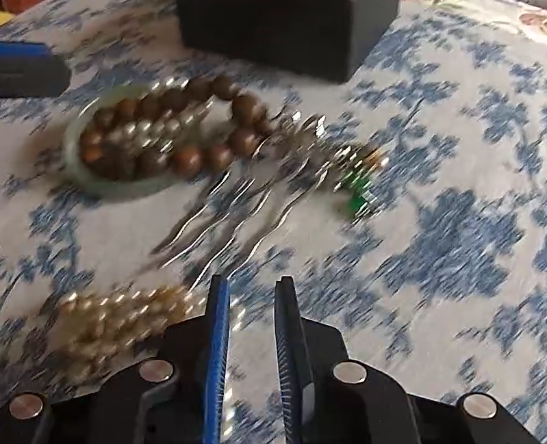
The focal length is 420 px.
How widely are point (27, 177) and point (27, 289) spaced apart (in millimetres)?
74

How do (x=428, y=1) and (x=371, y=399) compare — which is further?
(x=428, y=1)

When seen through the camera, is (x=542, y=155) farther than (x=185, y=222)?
Yes

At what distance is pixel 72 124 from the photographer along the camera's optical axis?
0.196m

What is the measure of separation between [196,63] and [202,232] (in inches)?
5.65

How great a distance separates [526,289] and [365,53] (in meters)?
0.181

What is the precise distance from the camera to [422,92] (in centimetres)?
23.9

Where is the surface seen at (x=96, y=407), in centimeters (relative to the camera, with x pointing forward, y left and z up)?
(6.3, 3.0, -3.3)

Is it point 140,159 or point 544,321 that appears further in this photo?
point 140,159

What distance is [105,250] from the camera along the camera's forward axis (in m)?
0.170

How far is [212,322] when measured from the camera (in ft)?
0.308

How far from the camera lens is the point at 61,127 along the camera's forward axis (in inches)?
8.91

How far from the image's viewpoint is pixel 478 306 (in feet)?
0.487

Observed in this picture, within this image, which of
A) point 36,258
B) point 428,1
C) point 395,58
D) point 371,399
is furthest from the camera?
point 428,1

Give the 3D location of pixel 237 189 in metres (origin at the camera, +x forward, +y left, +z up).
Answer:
(0.191, 0.016, 0.015)

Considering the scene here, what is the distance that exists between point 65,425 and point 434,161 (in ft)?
0.633

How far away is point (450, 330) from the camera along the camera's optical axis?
144 mm

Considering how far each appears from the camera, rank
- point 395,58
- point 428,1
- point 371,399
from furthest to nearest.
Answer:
point 428,1 > point 395,58 > point 371,399

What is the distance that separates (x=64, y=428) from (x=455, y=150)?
0.685ft

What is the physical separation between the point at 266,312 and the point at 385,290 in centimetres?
4.5

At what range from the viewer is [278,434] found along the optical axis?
4.84 inches

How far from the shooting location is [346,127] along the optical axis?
0.218 m

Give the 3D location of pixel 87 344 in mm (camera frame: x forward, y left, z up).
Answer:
(134, 65, -44)
